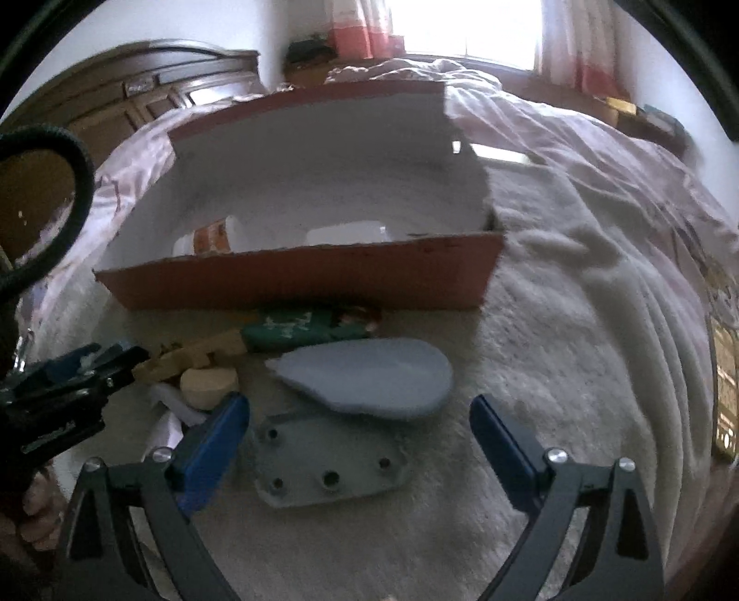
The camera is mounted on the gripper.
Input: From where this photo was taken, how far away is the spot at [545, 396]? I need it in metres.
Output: 0.11 metres.
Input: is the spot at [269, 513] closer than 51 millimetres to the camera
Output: No.
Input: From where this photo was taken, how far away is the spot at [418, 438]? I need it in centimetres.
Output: 11 centimetres.
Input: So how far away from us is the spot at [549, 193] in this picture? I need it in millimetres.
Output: 204 millimetres.
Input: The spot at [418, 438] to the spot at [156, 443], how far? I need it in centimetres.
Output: 12 centimetres.
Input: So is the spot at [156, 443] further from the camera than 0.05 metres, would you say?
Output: Yes.
